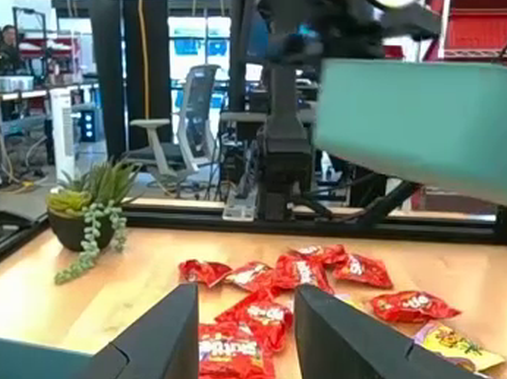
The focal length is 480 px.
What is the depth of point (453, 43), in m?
2.081
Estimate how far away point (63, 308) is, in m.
0.514
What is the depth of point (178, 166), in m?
3.178
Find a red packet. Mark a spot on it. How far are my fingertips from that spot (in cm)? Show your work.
Where the fingertips would meet: at (257, 303), depth ≈ 11.0 cm
Red packet: at (364, 271), depth ≈ 58.7 cm
Forward = object depth - fingertip depth = 58.7 - 11.0 = 47.7 cm
Right of the fingertips ≈ 17.6 cm
Down from the fingertips ≈ 4.4 cm
Straight-line distance = sqrt(forward^2 + right^2 + down^2) = sqrt(47.7^2 + 17.6^2 + 4.4^2) = 51.0 cm
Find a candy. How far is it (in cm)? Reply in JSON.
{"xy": [236, 366], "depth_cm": 39.0}
